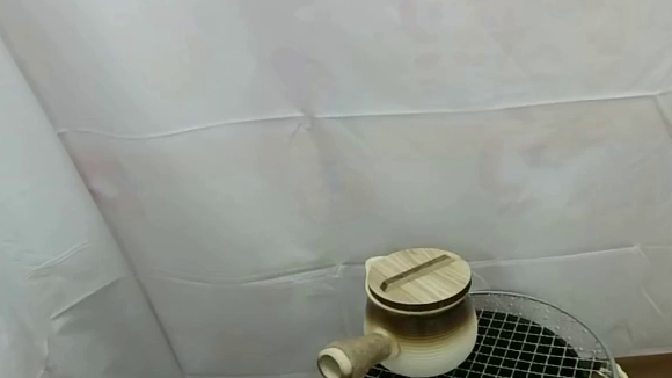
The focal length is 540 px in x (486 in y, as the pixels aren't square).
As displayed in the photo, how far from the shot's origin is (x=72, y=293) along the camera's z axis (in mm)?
577

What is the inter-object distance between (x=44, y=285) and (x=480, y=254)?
18.17 inches

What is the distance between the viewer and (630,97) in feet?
1.64

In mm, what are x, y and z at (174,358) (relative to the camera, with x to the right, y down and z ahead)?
(-228, 263, 744)

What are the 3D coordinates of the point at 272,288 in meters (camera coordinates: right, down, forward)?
(-0.078, 0.135, 0.656)

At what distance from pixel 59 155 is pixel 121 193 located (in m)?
0.08

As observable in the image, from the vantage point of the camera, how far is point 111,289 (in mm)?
622

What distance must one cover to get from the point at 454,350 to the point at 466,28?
32.4 centimetres

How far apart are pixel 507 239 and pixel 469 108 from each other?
17.5 cm

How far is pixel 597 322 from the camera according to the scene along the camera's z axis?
0.65m

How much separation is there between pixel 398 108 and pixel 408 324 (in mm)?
226

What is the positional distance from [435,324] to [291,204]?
21.1 cm

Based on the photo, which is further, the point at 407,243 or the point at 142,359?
the point at 142,359

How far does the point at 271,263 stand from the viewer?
637 mm

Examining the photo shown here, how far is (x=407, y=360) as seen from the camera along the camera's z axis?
492mm

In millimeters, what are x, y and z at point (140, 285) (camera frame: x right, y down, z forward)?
(-240, 132, 669)

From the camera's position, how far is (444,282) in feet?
1.56

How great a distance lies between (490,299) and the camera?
0.61m

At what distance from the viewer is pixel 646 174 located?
535 millimetres
